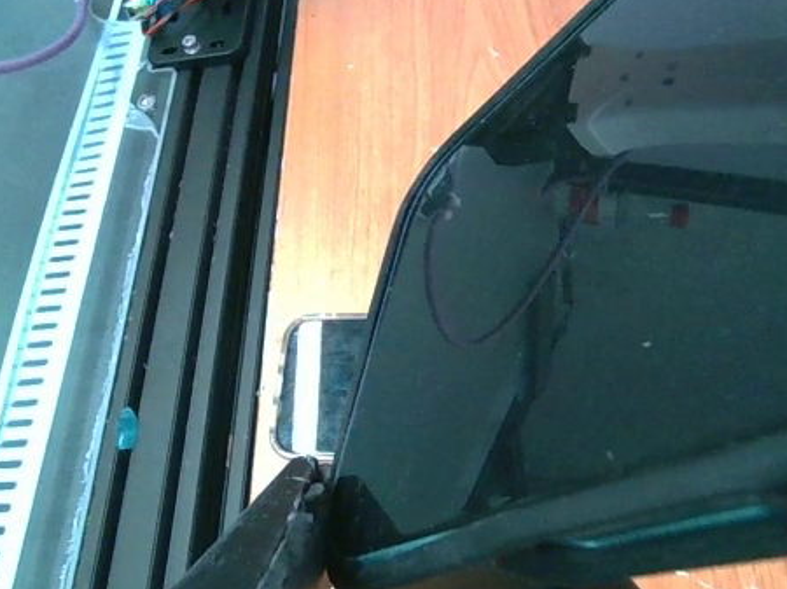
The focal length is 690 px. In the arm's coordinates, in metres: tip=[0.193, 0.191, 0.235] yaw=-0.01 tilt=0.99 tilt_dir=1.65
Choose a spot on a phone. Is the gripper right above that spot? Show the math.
Phone: at (326, 345)
Going straight down, the gripper lands at: (419, 486)
Offset right in the picture ≈ -0.079 m
Offset up in the picture ≈ 0.109 m
Picture right, in the arm's axes = (cos(yaw), sin(yaw)) = (cos(-0.01), sin(-0.01)) = (1.000, -0.010)
Picture up, in the arm's axes = (-sin(yaw), cos(yaw)) = (0.010, 1.000)
Move = offset right · picture right + offset up · picture up = -0.079 · (1.000, -0.010) + 0.109 · (0.010, 1.000) = (-0.078, 0.110) m
New position = tip + move = (0.193, 0.191) + (-0.078, 0.110) = (0.115, 0.301) m
Length of the move = √((-0.078)² + 0.110²) = 0.135 m
Lined up (within 0.02 m)? 0.135 ≥ 0.02, so no
